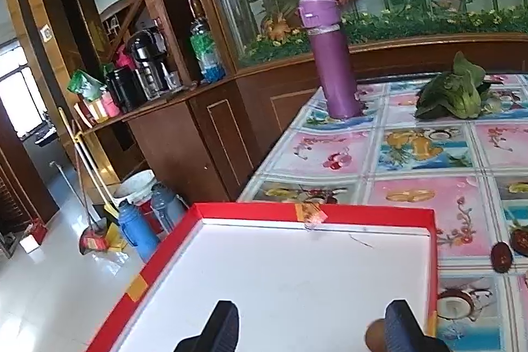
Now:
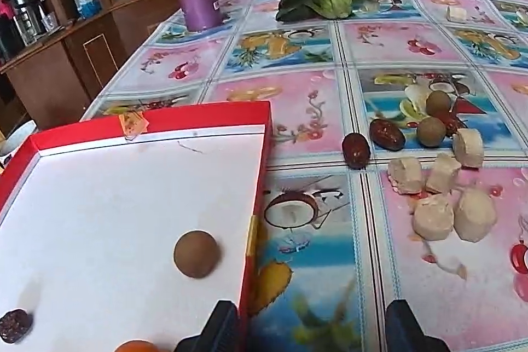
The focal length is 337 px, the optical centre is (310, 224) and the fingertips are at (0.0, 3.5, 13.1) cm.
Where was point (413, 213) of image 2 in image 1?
out of view
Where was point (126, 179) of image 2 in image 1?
[303, 262]
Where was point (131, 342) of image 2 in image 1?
out of view
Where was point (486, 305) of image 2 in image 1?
out of view
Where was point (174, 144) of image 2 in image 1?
[345, 236]
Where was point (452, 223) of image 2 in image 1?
out of view
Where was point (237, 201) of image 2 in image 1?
[410, 295]
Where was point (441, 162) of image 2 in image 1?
out of view
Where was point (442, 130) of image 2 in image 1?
out of view
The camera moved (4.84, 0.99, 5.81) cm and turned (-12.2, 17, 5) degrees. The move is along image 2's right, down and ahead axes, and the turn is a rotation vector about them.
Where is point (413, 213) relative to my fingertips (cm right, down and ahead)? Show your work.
In image 1: out of view, so can't triangulate
Estimated depth ~ 19.9 cm
Right of the camera ~ 6.3 cm
Down from the camera ~ -0.6 cm
From the fingertips = (right, down, depth) - fingertips = (6.3, -0.6, 19.9) - (0.0, 3.5, 13.1) = (6.3, -4.1, 6.8) cm
If I closed now, would that point be between the fingertips? no
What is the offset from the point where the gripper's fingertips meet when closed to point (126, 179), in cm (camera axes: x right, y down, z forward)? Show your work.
In image 1: (303, 262)
Lens distortion: too large to triangulate
Estimated depth ~ 23.3 cm
Right of the camera ~ -14.3 cm
Down from the camera ~ -3.4 cm
From the fingertips = (right, down, depth) - fingertips = (-14.3, -3.4, 23.3) - (0.0, 3.5, 13.1) = (-14.3, -6.9, 10.2) cm
If I closed now, would that point be between the fingertips? no
